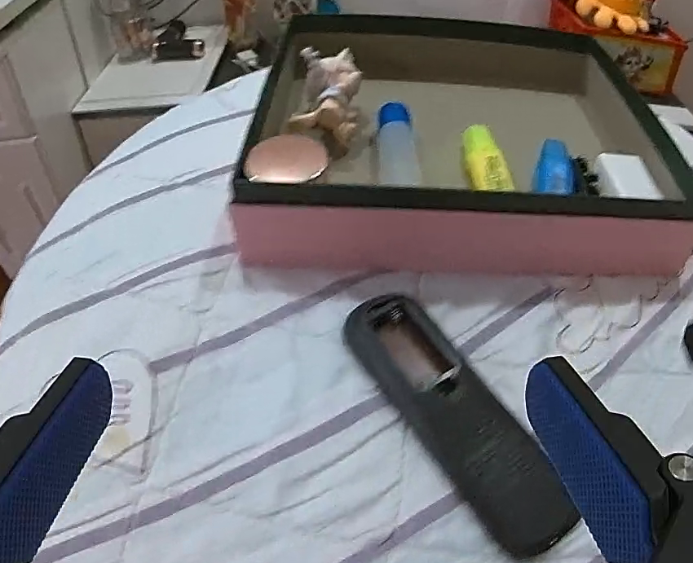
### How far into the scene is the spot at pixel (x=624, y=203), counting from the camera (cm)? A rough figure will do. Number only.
24

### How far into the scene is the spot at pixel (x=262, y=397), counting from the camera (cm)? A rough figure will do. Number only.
23

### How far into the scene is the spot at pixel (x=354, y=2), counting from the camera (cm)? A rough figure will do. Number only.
109

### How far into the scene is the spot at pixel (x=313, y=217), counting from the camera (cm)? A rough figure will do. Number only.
26

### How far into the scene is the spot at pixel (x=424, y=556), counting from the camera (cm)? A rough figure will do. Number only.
18

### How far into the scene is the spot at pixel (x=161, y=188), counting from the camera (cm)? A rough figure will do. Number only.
32

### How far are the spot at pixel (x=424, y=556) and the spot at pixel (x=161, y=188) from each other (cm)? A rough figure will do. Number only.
27

